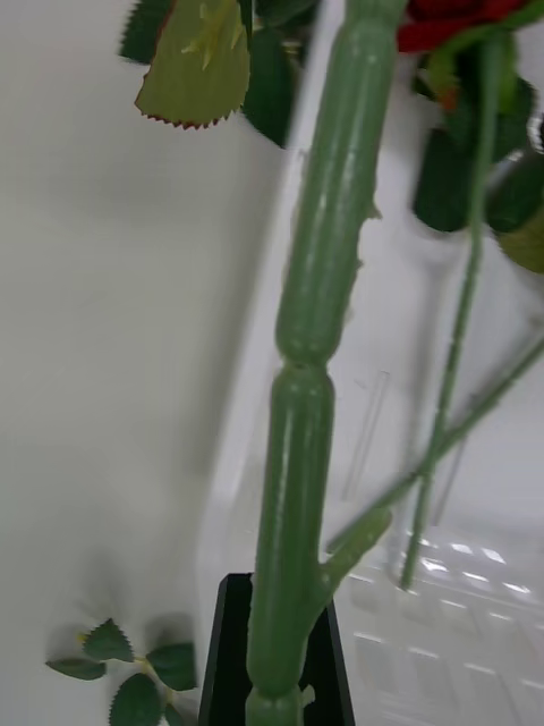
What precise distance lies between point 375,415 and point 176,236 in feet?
0.467

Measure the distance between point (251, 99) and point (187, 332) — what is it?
12.3cm

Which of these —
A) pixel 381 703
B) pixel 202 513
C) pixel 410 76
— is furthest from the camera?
pixel 202 513

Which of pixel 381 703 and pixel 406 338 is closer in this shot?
pixel 381 703

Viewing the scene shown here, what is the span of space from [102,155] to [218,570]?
24.1cm

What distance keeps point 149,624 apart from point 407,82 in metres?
0.333

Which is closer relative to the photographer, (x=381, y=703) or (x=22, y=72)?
(x=381, y=703)

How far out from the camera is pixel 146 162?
23.5 centimetres

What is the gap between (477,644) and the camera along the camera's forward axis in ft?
0.695

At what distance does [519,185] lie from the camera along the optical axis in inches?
7.83

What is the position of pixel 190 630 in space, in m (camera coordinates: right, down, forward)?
(-0.046, 0.163, 0.271)

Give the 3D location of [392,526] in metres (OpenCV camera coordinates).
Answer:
(0.068, 0.088, 0.240)

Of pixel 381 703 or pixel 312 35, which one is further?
pixel 312 35

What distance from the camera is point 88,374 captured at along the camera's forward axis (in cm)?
25.4

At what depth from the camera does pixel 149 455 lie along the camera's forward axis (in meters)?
0.257

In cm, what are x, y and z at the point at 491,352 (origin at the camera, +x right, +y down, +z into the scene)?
(11.4, -0.6, 22.4)

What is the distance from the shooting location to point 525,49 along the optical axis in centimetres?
20.7

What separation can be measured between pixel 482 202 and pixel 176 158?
0.499 feet

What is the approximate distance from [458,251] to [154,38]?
0.187m

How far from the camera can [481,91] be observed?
17.6cm

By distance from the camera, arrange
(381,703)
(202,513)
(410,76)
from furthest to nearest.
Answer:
(202,513), (410,76), (381,703)

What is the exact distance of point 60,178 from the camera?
240mm

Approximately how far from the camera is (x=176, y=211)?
23.7 centimetres
